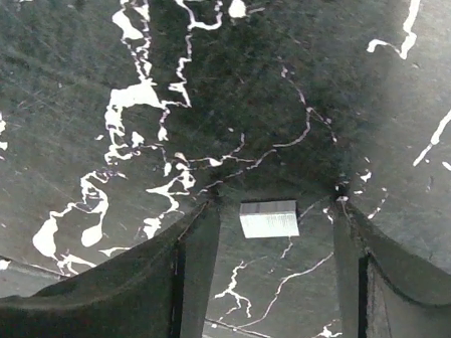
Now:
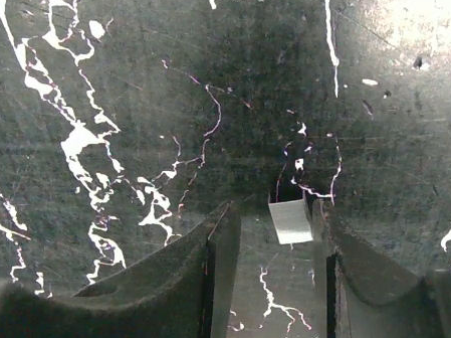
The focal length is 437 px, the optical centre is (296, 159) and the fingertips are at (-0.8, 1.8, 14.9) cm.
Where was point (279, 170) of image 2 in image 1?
[320, 198]
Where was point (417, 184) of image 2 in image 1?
[421, 248]
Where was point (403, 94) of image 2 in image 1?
out of view
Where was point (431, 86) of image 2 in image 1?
out of view
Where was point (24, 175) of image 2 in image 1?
[42, 100]
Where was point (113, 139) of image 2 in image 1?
[176, 110]
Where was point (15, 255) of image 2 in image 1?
out of view
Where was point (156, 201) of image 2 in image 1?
[180, 178]
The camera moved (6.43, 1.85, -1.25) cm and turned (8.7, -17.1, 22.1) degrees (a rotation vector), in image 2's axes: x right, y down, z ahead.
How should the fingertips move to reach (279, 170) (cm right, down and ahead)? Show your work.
Same point in image 1: (320, 198)
Lens distortion: small
Corrected for the turn = (320, 198) rotated by (-8.7, 17.1, -22.1) degrees = (484, 230)
Parallax in x = 484 - 279 = 205 px
Pixels from centre = 484 - 296 = 188 px
Depth = (focal length × move right - pixels from centre × move ahead) / parallax = (437 × 6.43 - 188 × (-1.25)) / 205 = (2809.91 - (-235)) / 205 = 3044.91 / 205 = 14.9 cm
Right of the camera = (x - centre x) × depth / focal length = (279 - 296) × 14.9 / 437 = -0.6 cm
Down from the camera = (y - centre y) × depth / focal length = (170 - 159) × 14.9 / 437 = 0.4 cm
Offset = (right, down, depth) - fingertips = (-0.6, 0.4, 14.9) - (-0.8, 1.8, 14.9) = (0.2, -1.4, 0.0) cm
Between the fingers? maybe
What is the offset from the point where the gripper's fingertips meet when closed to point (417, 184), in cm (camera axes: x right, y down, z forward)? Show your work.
Same point in image 1: (421, 248)
Lens distortion: small
Corrected for the turn = (421, 248) rotated by (-8.7, 17.1, -22.1) degrees = (632, 245)
Parallax in x = 632 - 417 = 215 px
Pixels from centre = 632 - 296 = 336 px
Depth = (focal length × move right - pixels from centre × move ahead) / parallax = (437 × 6.43 - 336 × (-1.25)) / 215 = (2809.91 - (-420)) / 215 = 3229.91 / 215 = 15.0 cm
Right of the camera = (x - centre x) × depth / focal length = (417 - 296) × 15.0 / 437 = 4.2 cm
Down from the camera = (y - centre y) × depth / focal length = (184 - 159) × 15.0 / 437 = 0.9 cm
Offset = (right, down, depth) - fingertips = (4.2, 0.9, 15.0) - (-0.8, 1.8, 14.9) = (5.0, -0.9, 0.1) cm
Between the fingers? maybe
